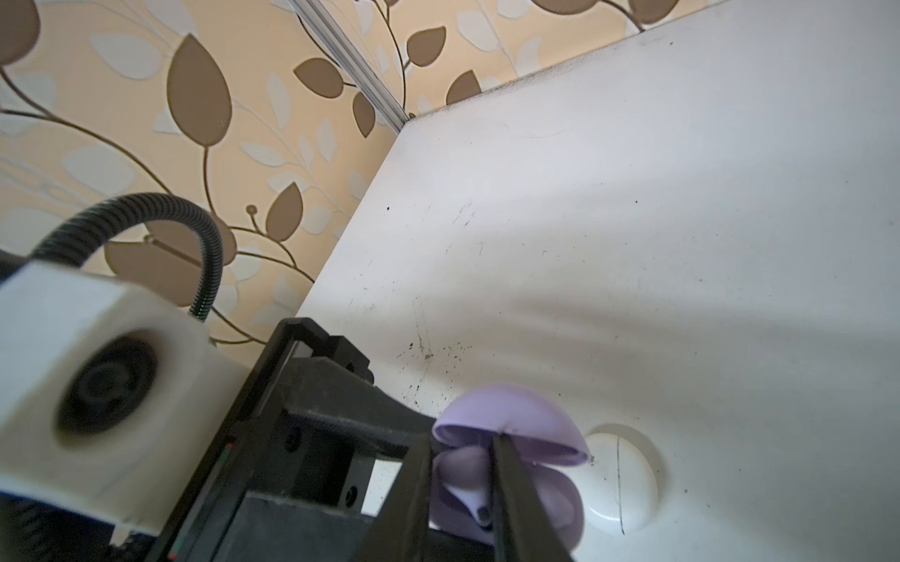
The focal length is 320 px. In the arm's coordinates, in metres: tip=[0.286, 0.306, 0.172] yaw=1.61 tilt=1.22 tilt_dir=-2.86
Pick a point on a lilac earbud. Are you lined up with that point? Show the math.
Lilac earbud: pixel (463, 469)
Spot straight below the gripper: (588, 498)
Error right in the image ≈ 0.003 m
Error up in the image ≈ -0.004 m
Image right, in the arm's axes = (cos(yaw), sin(yaw)) = (cos(1.61), sin(1.61)) = (-0.039, 0.999)
Image up, in the arm's axes = (-sin(yaw), cos(yaw)) = (-0.999, -0.039)
Move = error right × image right + error up × image up = 0.003 × (-0.039, 0.999) + (-0.004) × (-0.999, -0.039) = (0.004, 0.003) m
Target = tip + move = (0.286, 0.306) + (0.004, 0.003) = (0.290, 0.309) m
Distance to move = √(0.004² + 0.003²) = 0.005 m
Lined up (within 0.02 m)? 0.005 < 0.02, so yes
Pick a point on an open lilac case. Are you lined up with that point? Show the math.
Open lilac case: pixel (516, 413)
Spot straight below the gripper: (588, 498)
Error right in the image ≈ 0.019 m (as if seen from straight overhead; perspective puts the point's pixel left of the landing spot)
Error up in the image ≈ 0.008 m
Image right, in the arm's axes = (cos(yaw), sin(yaw)) = (cos(1.61), sin(1.61)) = (-0.039, 0.999)
Image up, in the arm's axes = (-sin(yaw), cos(yaw)) = (-0.999, -0.039)
Move = error right × image right + error up × image up = 0.019 × (-0.039, 0.999) + 0.008 × (-0.999, -0.039) = (-0.009, 0.019) m
Target = tip + move = (0.286, 0.306) + (-0.009, 0.019) = (0.277, 0.325) m
Distance to move = √((-0.009)² + 0.019²) = 0.021 m
Lined up (within 0.02 m)? 0.021 ≥ 0.02, so no
